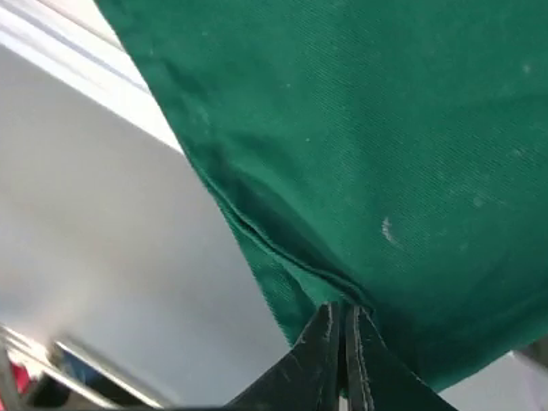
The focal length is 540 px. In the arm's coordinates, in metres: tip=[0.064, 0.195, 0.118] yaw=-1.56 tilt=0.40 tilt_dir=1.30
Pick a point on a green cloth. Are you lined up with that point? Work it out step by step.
Green cloth: pixel (468, 124)
Where the gripper would land: (424, 157)
Gap right in the picture ≈ 0.013 m
Gap up in the picture ≈ 0.013 m
Picture right, in the arm's axes = (cos(yaw), sin(yaw)) = (cos(-1.56), sin(-1.56)) = (0.011, -1.000)
Picture up, in the arm's axes = (-sin(yaw), cos(yaw)) = (1.000, 0.011)
Move = gap right * picture right + gap up * picture up = 0.013 * (0.011, -1.000) + 0.013 * (1.000, 0.011) = (0.013, -0.013) m
Target = tip + move = (0.064, 0.195) + (0.013, -0.013) = (0.077, 0.182) m
Distance to move = sqrt(0.013^2 + (-0.013)^2) = 0.018 m
Lined up (within 0.02 m)? 0.018 < 0.02, so yes
